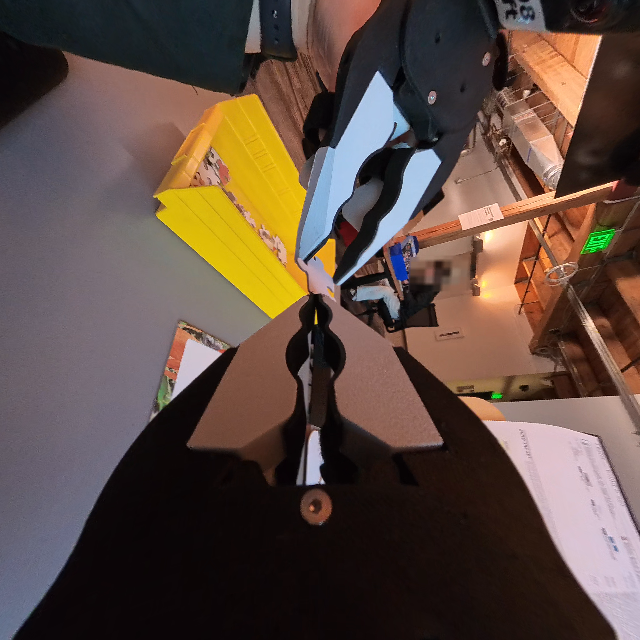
### Is the distance from the camera to the spot at x=46, y=312 greater than the distance to the board near x=193, y=360? True or false?
False.

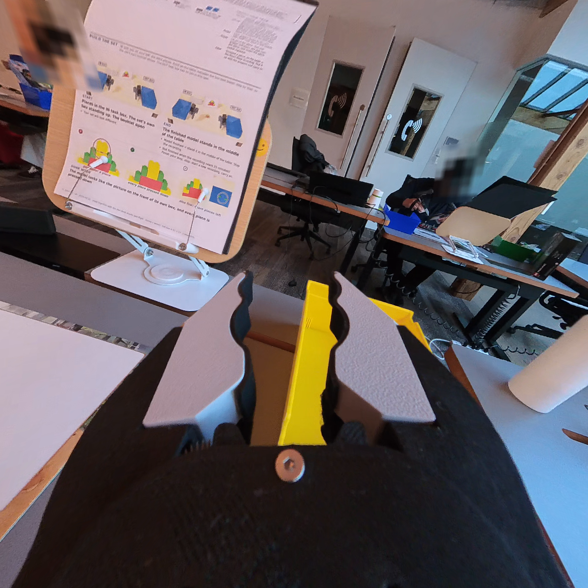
### Is the distance from the camera to the white paper roll near x=553, y=372 greater than the distance to the person near x=416, y=203? True or false?
False.

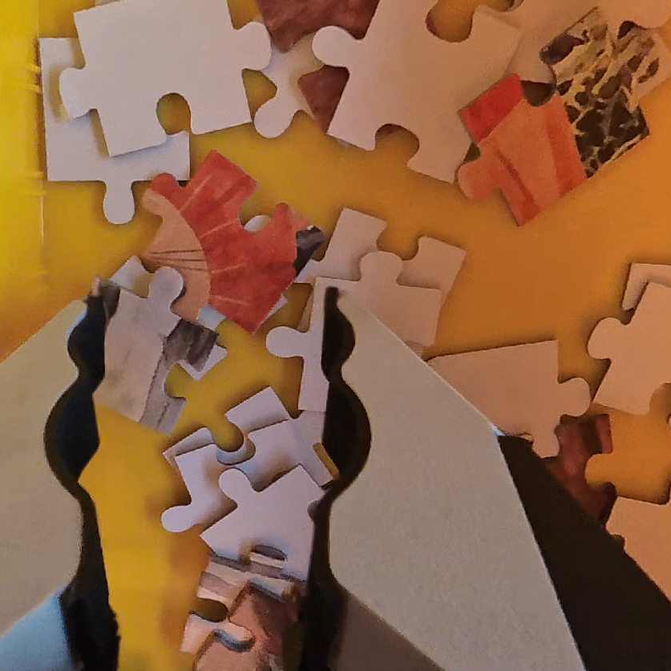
### Is the distance from the camera to the spot at x=61, y=535 greater than the distance to the spot at x=109, y=503? True or false?
False.

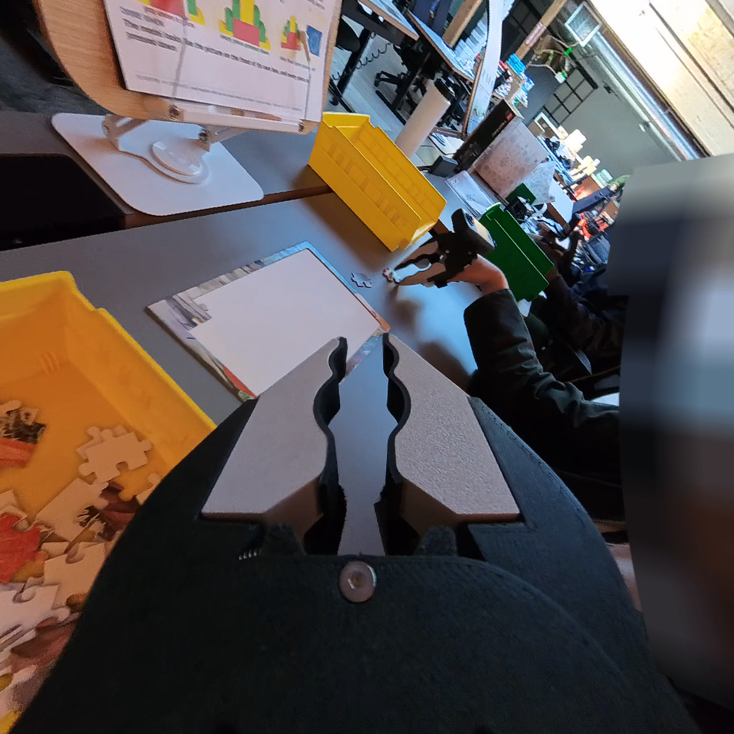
### Is the distance from the camera to the yellow bin near x=119, y=357 greater than the distance to the green bin near x=516, y=254? True or false?
False.

